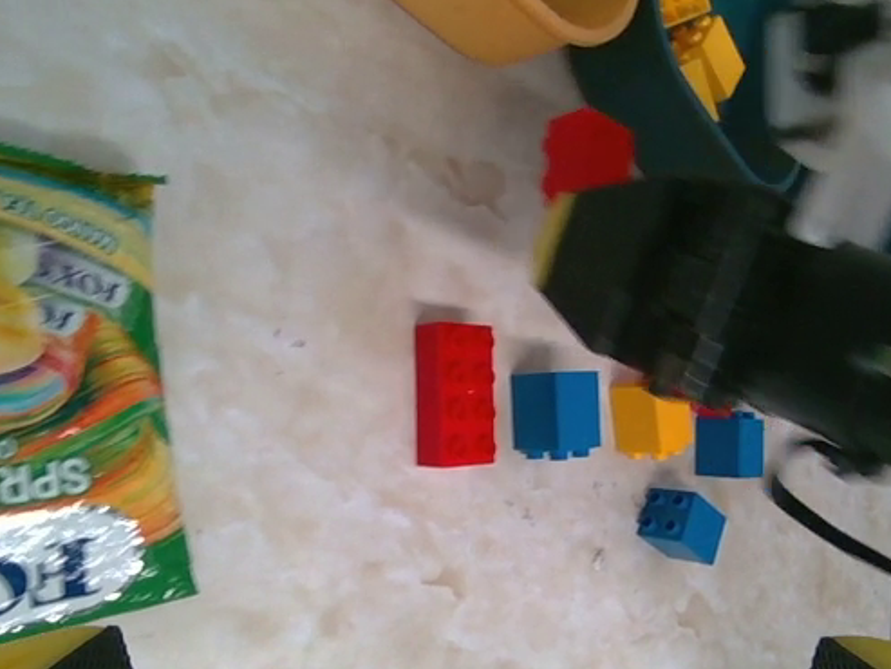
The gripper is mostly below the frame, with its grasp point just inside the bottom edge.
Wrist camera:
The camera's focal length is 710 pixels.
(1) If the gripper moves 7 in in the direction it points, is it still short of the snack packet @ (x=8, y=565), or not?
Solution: no
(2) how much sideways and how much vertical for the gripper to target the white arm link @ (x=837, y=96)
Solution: 4.1 in right and 2.5 in up
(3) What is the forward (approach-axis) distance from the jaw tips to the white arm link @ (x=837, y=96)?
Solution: ~5.9 in
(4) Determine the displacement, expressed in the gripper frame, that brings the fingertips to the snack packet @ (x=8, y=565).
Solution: 5.1 in left, 2.2 in down and 3.5 in forward
